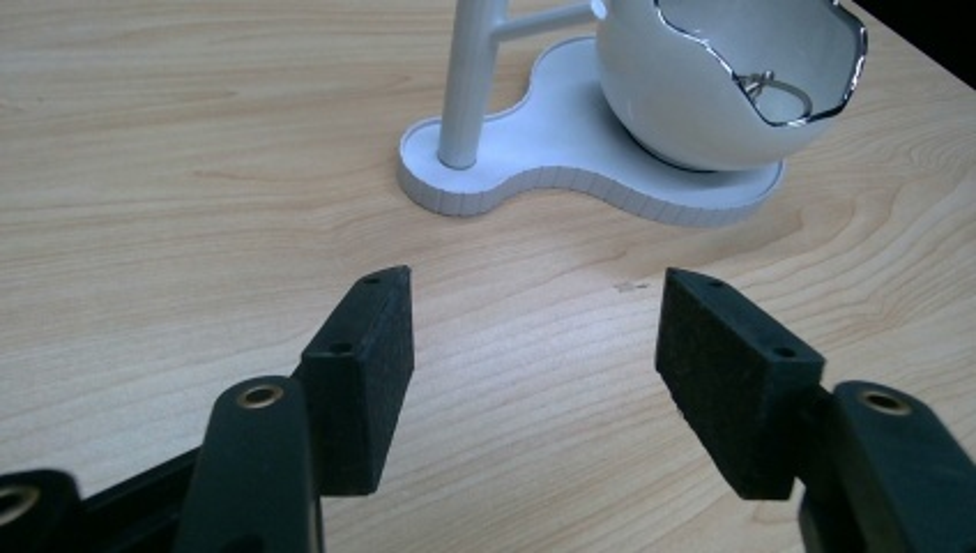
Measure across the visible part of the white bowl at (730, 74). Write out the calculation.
Physical span ≈ 12.6 cm
Opposite edges: (601, 85), (855, 85)
Apparent span = 855 − 601 = 254 px
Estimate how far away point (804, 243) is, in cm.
29.2
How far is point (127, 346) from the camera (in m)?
0.181
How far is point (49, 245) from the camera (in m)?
0.198
